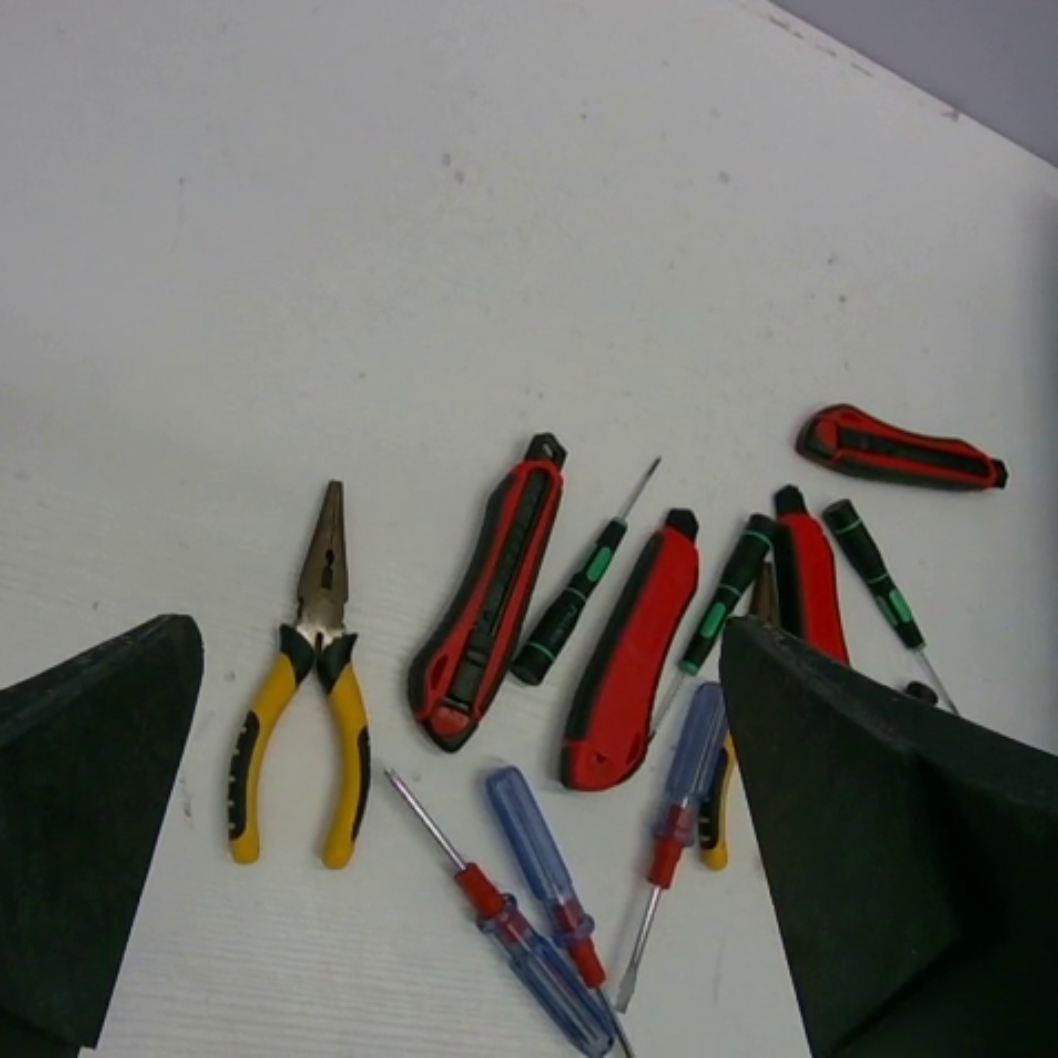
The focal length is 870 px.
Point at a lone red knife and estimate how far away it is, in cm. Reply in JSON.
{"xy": [899, 444], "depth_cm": 51.1}
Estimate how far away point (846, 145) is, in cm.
57.5
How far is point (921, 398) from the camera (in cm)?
55.0
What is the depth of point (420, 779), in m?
0.38
